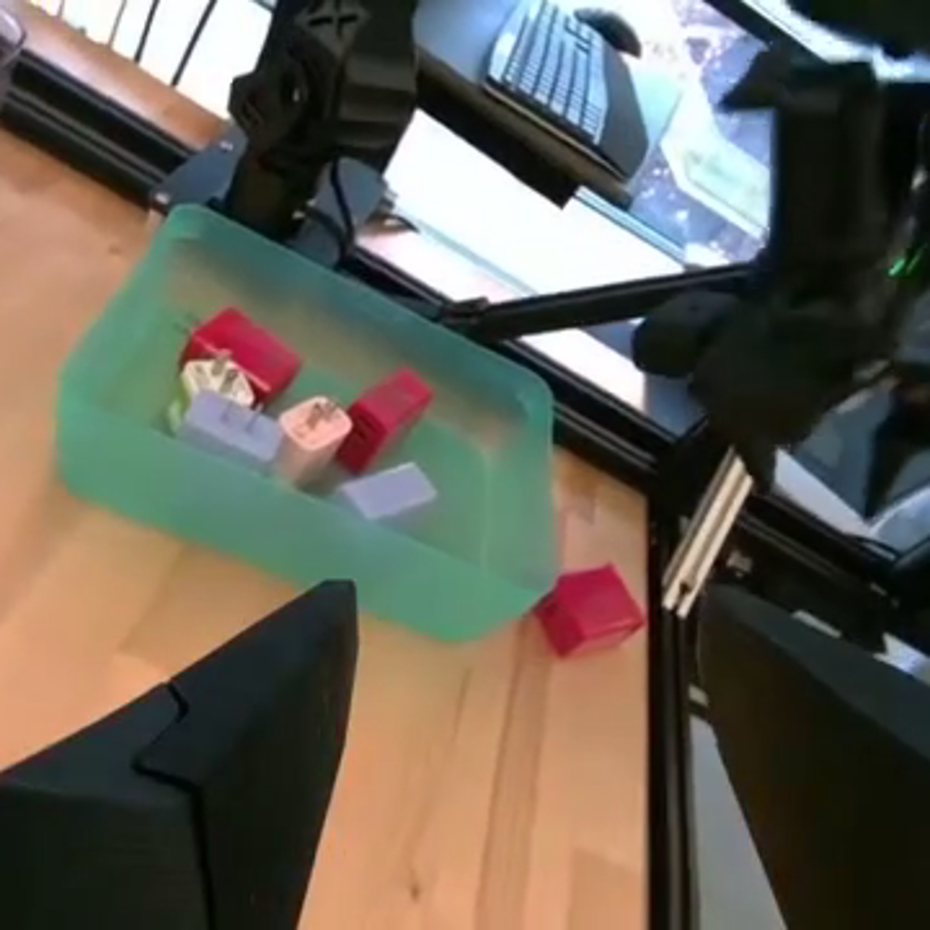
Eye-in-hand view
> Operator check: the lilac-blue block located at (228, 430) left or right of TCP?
left
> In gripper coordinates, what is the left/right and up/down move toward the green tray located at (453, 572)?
0.008 m to the left, then 0.130 m down
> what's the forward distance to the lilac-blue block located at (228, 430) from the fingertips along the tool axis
approx. 0.289 m
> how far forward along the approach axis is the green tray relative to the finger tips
approx. 0.273 m
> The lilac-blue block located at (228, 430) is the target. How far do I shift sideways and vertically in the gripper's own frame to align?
0.116 m to the left, then 0.062 m down
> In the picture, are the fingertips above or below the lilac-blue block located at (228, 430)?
below
